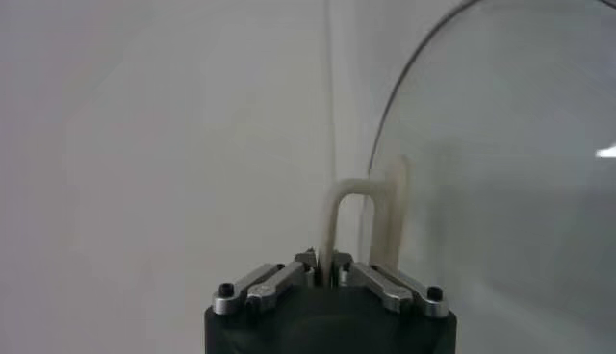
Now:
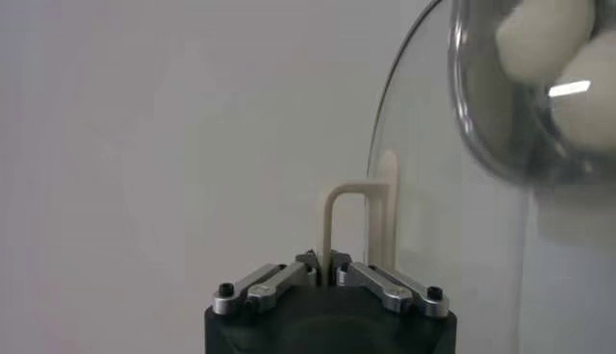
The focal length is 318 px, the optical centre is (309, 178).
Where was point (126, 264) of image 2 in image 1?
out of view
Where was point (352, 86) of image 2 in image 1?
out of view
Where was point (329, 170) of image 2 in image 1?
[128, 49]
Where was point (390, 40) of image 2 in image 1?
out of view
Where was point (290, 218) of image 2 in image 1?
[91, 104]
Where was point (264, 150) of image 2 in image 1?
[51, 32]
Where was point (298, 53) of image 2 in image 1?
out of view
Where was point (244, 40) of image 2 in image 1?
out of view
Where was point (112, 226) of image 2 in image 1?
out of view
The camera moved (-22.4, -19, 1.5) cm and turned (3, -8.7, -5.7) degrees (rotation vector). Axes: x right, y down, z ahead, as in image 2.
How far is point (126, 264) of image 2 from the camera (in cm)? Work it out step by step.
Same point in image 1: out of view, so can't triangulate
Depth by eye ≈ 56.3 cm
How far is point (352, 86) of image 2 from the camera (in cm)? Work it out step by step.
Same point in image 1: out of view, so can't triangulate
Depth by eye ≈ 53.2 cm
